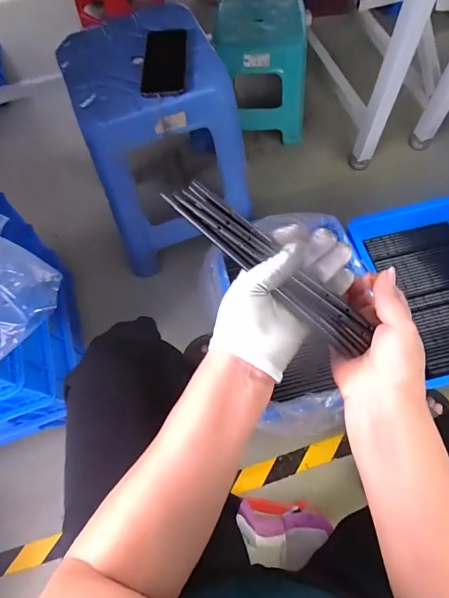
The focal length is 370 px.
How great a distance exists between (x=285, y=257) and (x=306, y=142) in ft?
2.92

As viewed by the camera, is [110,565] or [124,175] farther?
[124,175]

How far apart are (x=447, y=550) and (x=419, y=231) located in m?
0.85

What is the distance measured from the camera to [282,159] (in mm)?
1078

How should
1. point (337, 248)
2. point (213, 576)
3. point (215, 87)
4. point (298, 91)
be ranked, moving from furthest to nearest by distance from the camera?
point (298, 91) → point (215, 87) → point (213, 576) → point (337, 248)

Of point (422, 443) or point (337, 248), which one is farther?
point (337, 248)

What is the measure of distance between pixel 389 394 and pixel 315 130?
981mm

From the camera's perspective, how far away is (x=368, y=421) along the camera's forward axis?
298mm

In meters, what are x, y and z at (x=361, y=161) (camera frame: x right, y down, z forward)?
(0.384, -0.386, 1.033)

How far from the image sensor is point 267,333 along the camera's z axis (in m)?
0.30

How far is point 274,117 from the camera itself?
1.01m

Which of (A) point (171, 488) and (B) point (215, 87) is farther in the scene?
(B) point (215, 87)

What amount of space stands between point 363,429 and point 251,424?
0.09 metres

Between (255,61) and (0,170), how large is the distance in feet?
2.16

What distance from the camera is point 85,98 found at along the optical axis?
0.60m

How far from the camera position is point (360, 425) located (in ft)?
1.00

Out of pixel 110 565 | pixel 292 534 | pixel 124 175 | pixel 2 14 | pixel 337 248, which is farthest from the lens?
pixel 2 14

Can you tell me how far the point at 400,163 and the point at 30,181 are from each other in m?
1.07

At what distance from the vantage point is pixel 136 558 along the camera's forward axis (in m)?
0.27

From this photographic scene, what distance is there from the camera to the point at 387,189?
1204mm

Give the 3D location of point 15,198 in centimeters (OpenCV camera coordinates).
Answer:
(-49.7, -23.9, 87.6)

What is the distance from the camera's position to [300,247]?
1.008 feet

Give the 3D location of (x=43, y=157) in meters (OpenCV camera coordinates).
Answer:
(-0.472, -0.370, 0.960)
